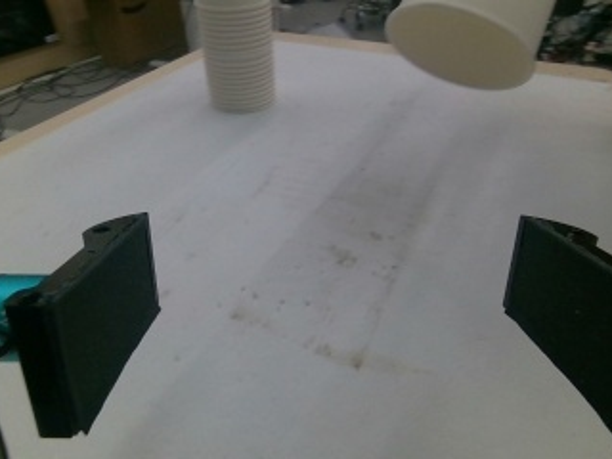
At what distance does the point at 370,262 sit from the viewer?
259 mm

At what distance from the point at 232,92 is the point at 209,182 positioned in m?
0.132

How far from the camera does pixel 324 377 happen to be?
198 mm

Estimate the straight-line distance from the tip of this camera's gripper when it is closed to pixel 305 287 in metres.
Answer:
0.132

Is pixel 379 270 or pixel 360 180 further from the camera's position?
pixel 360 180

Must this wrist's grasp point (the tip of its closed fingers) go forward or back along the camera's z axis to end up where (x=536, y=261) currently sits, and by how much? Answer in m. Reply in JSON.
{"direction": "back", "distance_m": 0.034}

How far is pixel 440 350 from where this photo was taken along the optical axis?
8.25 inches

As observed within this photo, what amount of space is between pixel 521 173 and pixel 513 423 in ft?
0.733

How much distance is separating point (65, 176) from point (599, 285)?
1.216 ft

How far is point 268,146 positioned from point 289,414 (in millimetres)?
252

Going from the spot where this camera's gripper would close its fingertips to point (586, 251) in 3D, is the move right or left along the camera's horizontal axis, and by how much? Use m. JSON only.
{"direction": "right", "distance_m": 0.040}

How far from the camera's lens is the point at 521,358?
0.676 feet

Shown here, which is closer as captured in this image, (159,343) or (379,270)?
(159,343)

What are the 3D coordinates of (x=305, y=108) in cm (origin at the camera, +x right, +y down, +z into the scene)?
(-0.1, -13.0, 44.3)

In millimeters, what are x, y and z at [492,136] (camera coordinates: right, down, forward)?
(174, -87, 392)

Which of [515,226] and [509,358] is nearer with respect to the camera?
[509,358]

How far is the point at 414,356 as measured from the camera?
20.7cm

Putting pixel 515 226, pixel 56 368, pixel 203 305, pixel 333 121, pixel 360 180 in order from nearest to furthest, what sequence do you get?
pixel 56 368, pixel 203 305, pixel 515 226, pixel 360 180, pixel 333 121

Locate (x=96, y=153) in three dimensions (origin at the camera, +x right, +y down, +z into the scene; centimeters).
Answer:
(-19.0, -6.8, 36.9)

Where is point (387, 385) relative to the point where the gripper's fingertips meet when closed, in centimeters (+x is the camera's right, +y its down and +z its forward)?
(3.2, 6.5, 8.1)

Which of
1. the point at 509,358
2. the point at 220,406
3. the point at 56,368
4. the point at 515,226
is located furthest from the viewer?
the point at 515,226

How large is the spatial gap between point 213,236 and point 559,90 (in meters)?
0.437

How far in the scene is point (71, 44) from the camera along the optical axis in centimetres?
204.2

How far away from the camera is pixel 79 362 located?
65 millimetres

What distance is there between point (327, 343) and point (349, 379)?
22 millimetres

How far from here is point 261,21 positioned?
38.7 centimetres

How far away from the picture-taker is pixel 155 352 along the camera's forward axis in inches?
8.18
